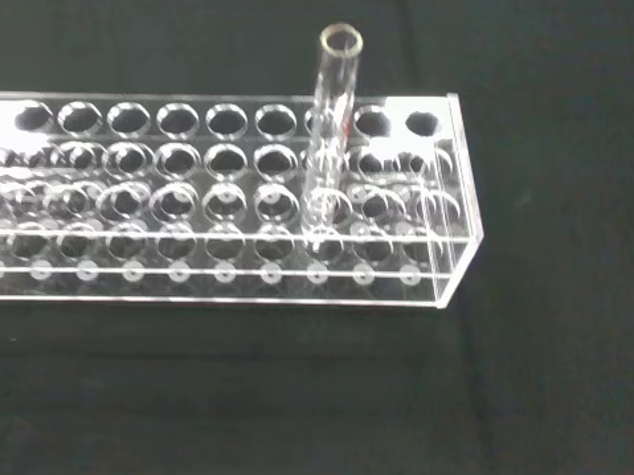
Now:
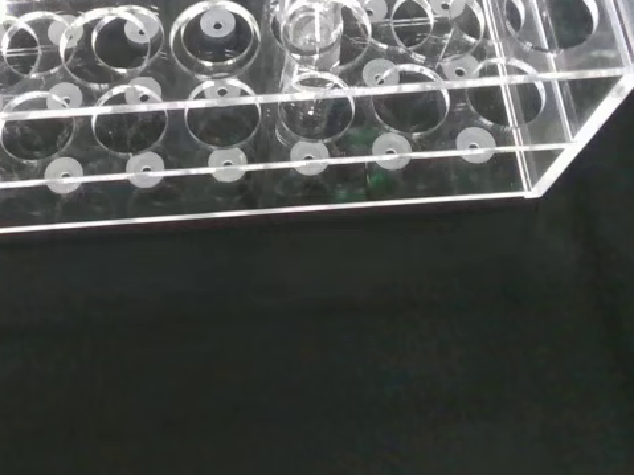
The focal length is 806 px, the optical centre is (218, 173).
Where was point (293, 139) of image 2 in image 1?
[309, 261]
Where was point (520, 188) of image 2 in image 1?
[433, 300]
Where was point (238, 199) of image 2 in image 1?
[275, 292]
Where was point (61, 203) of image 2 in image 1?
[174, 285]
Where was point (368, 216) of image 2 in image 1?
[347, 309]
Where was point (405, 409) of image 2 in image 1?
[360, 416]
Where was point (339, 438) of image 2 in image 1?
[323, 428]
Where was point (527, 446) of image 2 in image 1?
[425, 441]
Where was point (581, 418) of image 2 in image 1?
[456, 429]
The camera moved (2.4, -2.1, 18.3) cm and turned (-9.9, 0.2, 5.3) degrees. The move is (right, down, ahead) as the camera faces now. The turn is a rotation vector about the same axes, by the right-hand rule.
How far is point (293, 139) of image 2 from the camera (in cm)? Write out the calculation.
In image 1: (309, 261)
Lens distortion: small
With the camera's turn undone = (309, 261) rotated by (9.9, -0.2, -5.3) degrees = (307, 113)
Disparity in y = 113 − 139 = -26 px
Pixels from centre = 113 − 173 = -60 px
Depth = (focal length × move down − pixels from centre × move ahead) ÷ disparity = (806 × (-2.1) − (-60) × 18.3) ÷ (-26) = (-1692.6 − (-1098)) ÷ (-26) = -594.6 ÷ (-26) = 22.9 cm
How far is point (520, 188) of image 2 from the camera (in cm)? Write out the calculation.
In image 1: (433, 300)
Lens distortion: small
With the camera's turn undone = (433, 300) rotated by (9.9, -0.2, -5.3) degrees = (432, 140)
Disparity in x = 432 − 520 = -88 px
Pixels from centre = 432 − 218 = 214 px
Depth = (focal length × move right − pixels from centre × move ahead) ÷ disparity = (806 × 2.4 − 214 × 18.3) ÷ (-88) = (1934.4 − 3916.2) ÷ (-88) = -1981.8 ÷ (-88) = 22.5 cm
